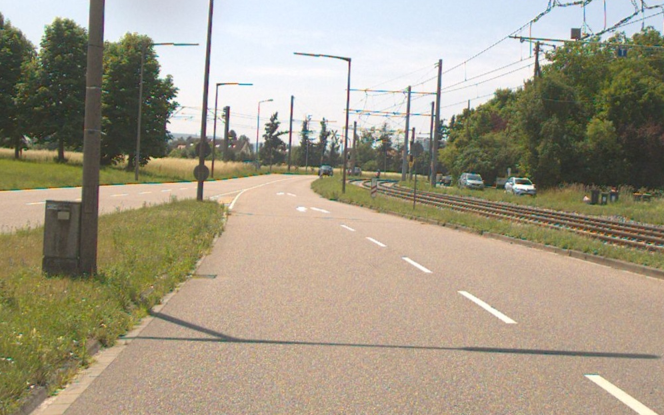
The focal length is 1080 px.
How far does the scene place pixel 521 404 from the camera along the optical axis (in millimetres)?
7166

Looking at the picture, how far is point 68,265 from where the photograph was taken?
13.4 metres

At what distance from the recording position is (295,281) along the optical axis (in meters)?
15.1

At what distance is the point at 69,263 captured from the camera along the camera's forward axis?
13359mm

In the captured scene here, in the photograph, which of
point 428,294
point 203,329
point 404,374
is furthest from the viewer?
point 428,294

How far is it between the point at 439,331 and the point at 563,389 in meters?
2.80

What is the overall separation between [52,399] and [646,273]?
504 inches

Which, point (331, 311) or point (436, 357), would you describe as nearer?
point (436, 357)

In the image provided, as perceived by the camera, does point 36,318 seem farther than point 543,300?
No

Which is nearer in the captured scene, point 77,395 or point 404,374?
point 77,395

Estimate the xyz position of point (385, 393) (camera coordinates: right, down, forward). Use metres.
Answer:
(0.37, 1.23, 7.49)

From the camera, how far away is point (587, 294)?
14370 mm

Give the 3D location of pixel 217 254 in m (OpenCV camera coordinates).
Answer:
(-2.08, 0.81, 19.55)

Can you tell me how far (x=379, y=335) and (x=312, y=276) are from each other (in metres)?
5.95

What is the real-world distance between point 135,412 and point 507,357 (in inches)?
139

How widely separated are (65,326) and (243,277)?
6872mm

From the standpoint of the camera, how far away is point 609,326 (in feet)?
36.4

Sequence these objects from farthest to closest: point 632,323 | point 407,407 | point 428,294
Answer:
point 428,294 > point 632,323 > point 407,407

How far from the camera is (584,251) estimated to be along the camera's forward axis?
70.2 feet

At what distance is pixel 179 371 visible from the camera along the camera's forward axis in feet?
26.7

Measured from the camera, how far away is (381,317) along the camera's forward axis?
11.5 m

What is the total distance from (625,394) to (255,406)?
261cm

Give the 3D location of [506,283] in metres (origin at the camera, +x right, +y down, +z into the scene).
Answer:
(2.50, 1.04, 15.38)
